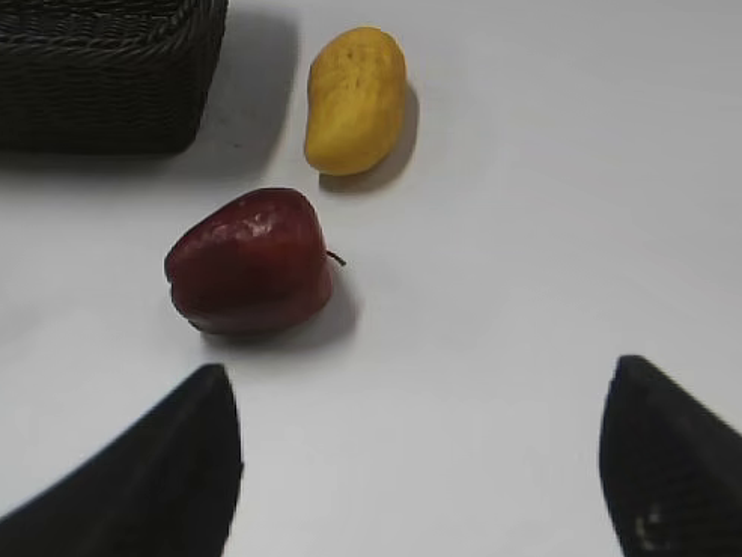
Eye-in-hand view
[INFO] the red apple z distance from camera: 348 mm
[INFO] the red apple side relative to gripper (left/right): left
